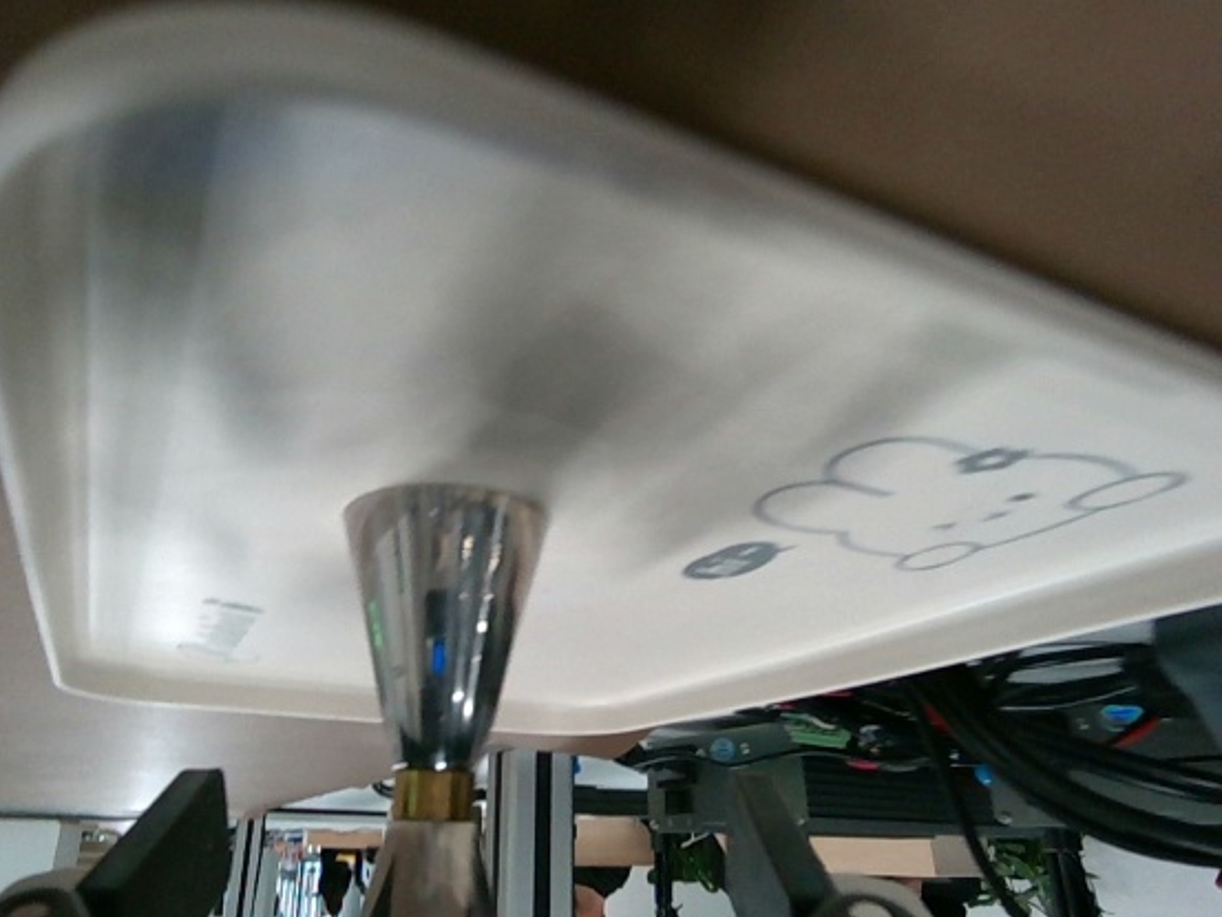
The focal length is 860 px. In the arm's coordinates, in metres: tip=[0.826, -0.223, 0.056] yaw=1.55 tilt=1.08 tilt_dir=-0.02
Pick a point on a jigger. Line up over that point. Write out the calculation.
Jigger: pixel (443, 624)
Going straight down, the gripper lands at: (481, 546)
Offset right in the picture ≈ -0.005 m
Offset up in the picture ≈ 0.024 m, ignoring height (the point only appears below the landing spot because of the viewpoint)
Picture right, in the arm's axes = (cos(yaw), sin(yaw)) = (cos(1.55), sin(1.55)) = (0.021, 1.000)
Picture up, in the arm's axes = (-sin(yaw), cos(yaw)) = (-1.000, 0.021)
Move = offset right × picture right + offset up × picture up = -0.005 × (0.021, 1.000) + 0.024 × (-1.000, 0.021) = (-0.024, -0.004) m
Goal = tip + move = (0.826, -0.223) + (-0.024, -0.004) = (0.802, -0.227) m
Distance to move = √((-0.024)² + (-0.004)²) = 0.024 m
Lined up to begin with (within 0.02 m)? 0.024 ≥ 0.02, so no
